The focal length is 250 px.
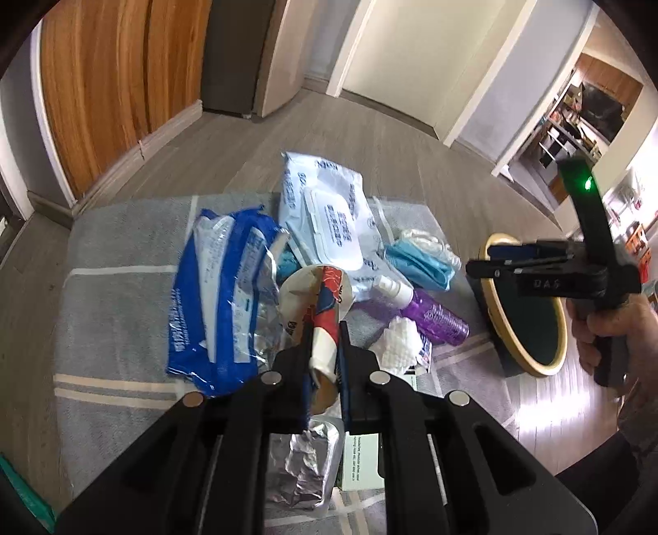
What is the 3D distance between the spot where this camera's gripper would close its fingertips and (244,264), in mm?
97

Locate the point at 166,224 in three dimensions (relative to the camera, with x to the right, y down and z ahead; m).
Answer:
(-0.181, -0.052, 0.243)

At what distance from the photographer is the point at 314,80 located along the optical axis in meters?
1.14

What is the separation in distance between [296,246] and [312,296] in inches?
4.34

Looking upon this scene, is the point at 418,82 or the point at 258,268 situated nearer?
the point at 258,268

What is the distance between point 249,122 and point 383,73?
3.345 feet

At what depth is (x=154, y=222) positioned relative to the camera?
9.42 inches

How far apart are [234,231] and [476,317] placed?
304 mm

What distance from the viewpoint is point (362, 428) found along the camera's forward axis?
6.6 cm

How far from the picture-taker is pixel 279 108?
945 mm

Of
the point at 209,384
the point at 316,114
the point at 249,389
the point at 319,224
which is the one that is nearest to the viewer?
the point at 249,389

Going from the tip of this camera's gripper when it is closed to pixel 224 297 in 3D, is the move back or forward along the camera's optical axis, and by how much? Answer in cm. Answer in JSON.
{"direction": "forward", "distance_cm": 5.5}

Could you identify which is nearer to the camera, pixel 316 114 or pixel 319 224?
pixel 319 224

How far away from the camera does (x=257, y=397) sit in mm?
68

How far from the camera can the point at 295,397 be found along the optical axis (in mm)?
72

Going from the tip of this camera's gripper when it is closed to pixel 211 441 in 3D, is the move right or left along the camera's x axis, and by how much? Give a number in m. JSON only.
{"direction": "left", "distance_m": 0.036}

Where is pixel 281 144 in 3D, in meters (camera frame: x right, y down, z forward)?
(-0.150, -0.426, 0.778)

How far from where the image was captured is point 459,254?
2.404 feet

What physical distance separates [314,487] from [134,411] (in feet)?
0.52

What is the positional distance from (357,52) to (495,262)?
5.299 ft

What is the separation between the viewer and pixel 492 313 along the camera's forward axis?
0.27 m

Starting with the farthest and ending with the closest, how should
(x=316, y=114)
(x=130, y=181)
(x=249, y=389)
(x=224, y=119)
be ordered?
(x=316, y=114)
(x=224, y=119)
(x=130, y=181)
(x=249, y=389)

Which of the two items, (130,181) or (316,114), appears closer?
(130,181)

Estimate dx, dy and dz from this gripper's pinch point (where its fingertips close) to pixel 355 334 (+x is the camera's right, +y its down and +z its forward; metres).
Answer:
(0.029, 0.027, 0.107)

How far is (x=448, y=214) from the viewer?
0.84 m

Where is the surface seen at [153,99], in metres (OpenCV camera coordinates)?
(-0.477, -0.472, 0.454)

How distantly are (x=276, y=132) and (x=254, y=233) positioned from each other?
793mm
